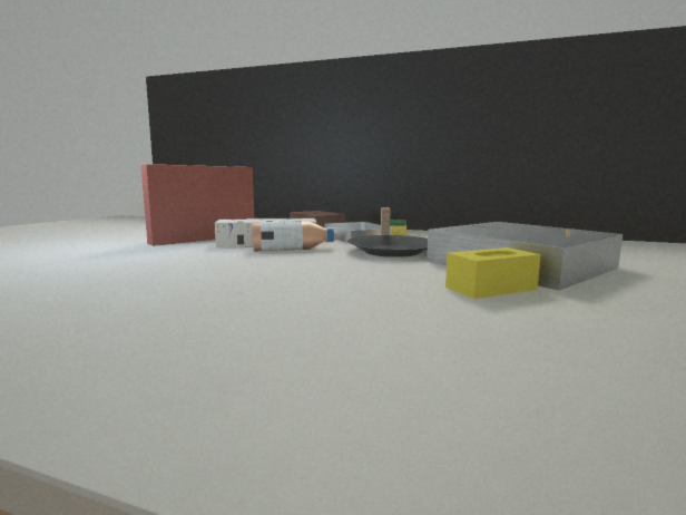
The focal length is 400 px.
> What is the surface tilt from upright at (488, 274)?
approx. 0°
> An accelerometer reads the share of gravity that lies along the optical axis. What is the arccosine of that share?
approx. 79°
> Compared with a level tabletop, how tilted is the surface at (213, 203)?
approx. 90°
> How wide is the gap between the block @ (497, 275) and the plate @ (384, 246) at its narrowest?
approx. 16cm
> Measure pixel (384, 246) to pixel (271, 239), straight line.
approx. 22cm
